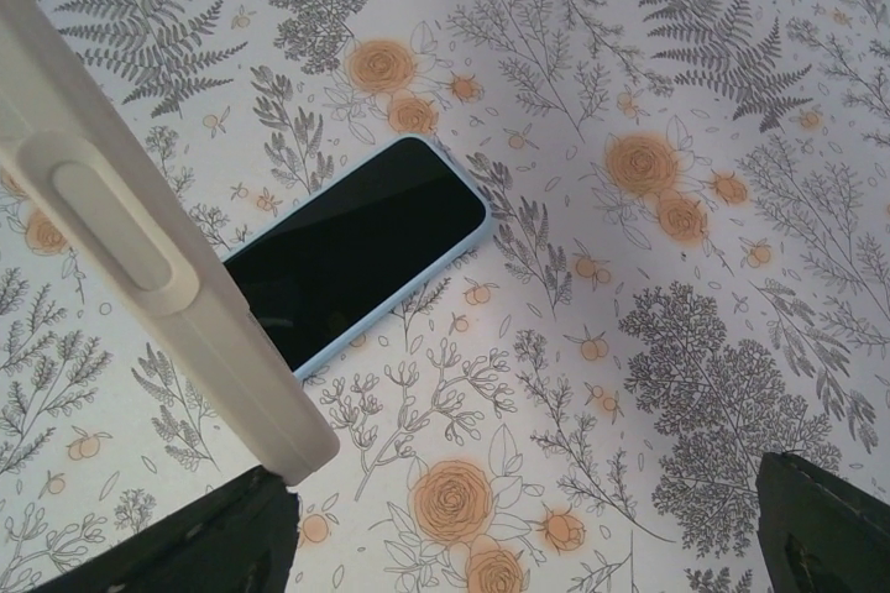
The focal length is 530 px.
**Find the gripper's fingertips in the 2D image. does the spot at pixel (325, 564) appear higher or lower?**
lower

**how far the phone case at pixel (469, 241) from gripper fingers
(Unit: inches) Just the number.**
8.1

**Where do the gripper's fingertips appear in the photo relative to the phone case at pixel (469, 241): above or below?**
below

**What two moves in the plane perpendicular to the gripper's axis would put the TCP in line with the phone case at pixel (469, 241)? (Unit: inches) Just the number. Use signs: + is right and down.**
(-1.4, 0.9)

